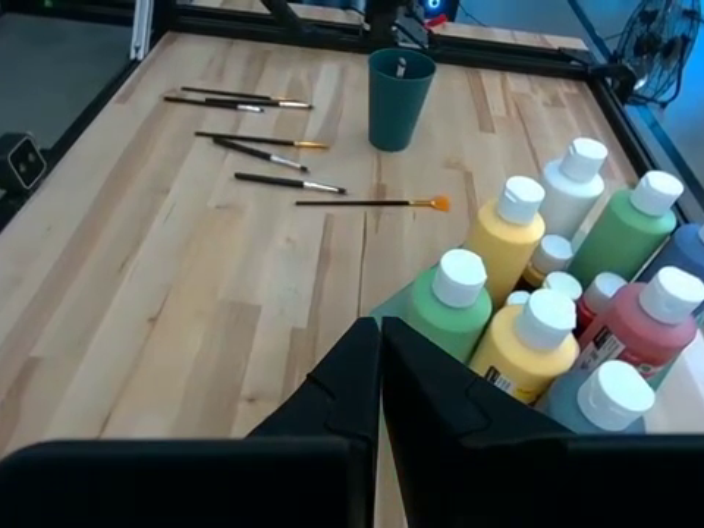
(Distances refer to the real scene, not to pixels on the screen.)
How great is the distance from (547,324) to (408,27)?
0.695 m

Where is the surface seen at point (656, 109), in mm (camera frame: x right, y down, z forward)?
(1691, -860, 2629)

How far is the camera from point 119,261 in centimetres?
45.3

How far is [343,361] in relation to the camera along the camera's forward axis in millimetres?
81

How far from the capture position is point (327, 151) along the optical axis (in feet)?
1.989

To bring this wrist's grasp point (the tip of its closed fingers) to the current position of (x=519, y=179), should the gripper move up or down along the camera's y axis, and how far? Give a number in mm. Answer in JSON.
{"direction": "up", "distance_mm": 75}

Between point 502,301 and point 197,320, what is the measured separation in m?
0.260

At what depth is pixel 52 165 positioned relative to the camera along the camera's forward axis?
1.745ft

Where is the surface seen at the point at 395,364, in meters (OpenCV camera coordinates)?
(0.008, 0.019, 0.088)

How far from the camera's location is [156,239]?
0.477 metres

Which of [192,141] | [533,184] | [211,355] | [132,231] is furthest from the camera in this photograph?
[192,141]

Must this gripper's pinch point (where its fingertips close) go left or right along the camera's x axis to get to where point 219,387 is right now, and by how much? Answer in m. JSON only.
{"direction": "left", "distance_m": 0.115}

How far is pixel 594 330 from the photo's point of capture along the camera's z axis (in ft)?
1.003

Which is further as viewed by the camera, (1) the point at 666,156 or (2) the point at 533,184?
(1) the point at 666,156

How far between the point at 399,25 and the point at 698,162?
2.202m

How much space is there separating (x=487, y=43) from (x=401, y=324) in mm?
877

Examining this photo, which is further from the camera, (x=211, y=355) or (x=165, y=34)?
(x=165, y=34)

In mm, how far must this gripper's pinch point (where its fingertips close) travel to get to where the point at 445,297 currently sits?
167

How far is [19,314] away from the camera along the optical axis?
1.322 feet

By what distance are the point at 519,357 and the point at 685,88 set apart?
3385mm

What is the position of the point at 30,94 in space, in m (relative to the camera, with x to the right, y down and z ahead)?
(-1.531, -0.806, 2.207)

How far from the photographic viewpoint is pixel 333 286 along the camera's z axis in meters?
0.460

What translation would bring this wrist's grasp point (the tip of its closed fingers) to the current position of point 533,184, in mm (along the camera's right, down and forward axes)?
(114, -72, 213)

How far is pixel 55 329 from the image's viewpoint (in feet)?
1.303

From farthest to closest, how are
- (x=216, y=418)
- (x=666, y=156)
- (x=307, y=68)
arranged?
(x=666, y=156)
(x=307, y=68)
(x=216, y=418)

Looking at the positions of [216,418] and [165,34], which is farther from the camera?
[165,34]

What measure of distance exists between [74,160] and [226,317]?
29.7cm
